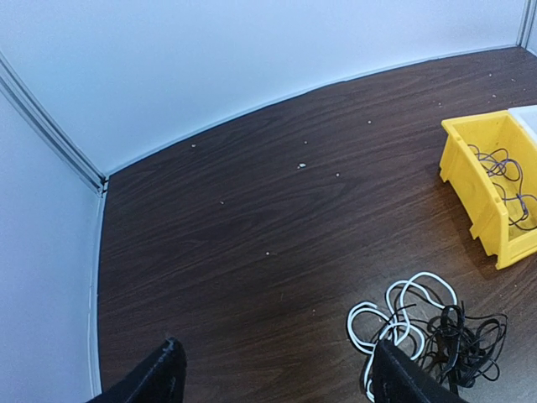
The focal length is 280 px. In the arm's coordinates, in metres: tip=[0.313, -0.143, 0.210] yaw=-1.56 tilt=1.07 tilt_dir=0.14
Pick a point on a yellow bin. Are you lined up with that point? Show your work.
Yellow bin: at (491, 132)
Where the gripper would land if lowered straight down: (322, 375)
Error right in the image ~ 0.265 m
Error up in the image ~ 0.250 m
Image right, in the arm's axes = (cos(yaw), sin(yaw)) = (cos(-1.56), sin(-1.56)) = (0.011, -1.000)
Image up, in the arm's axes = (-sin(yaw), cos(yaw)) = (1.000, 0.011)
Move = error right * image right + error up * image up = 0.265 * (0.011, -1.000) + 0.250 * (1.000, 0.011) = (0.253, -0.262) m
Target = tip + move = (0.313, -0.143) + (0.253, -0.262) = (0.566, -0.405) m
Distance to move = sqrt(0.253**2 + (-0.262)**2) = 0.364 m
Lined up (within 0.02 m)? 0.364 >= 0.02, so no
